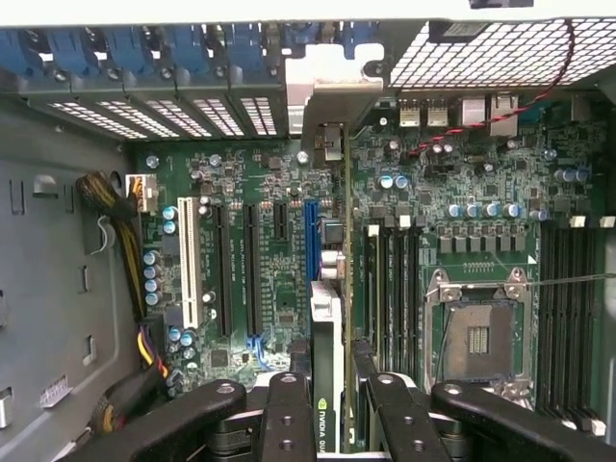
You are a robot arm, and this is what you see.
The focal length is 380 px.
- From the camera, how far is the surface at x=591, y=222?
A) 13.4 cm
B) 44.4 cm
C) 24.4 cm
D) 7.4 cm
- C
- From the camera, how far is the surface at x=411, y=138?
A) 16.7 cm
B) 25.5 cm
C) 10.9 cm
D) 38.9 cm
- B
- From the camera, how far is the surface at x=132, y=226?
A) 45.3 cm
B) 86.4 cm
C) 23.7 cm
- C
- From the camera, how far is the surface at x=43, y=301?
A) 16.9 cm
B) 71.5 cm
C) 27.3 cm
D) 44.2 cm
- A
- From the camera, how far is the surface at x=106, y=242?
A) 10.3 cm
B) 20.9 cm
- B
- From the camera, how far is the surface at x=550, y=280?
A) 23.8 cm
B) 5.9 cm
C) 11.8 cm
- A
